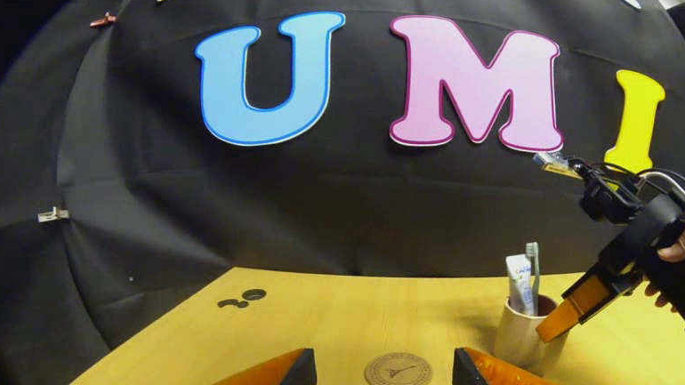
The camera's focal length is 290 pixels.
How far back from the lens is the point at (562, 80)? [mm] 433
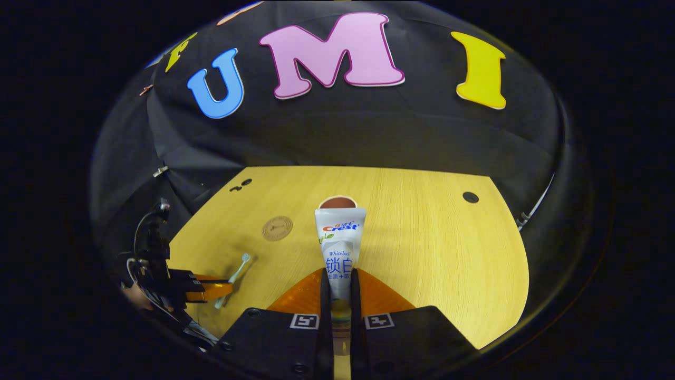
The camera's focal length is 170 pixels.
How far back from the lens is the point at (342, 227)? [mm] 159
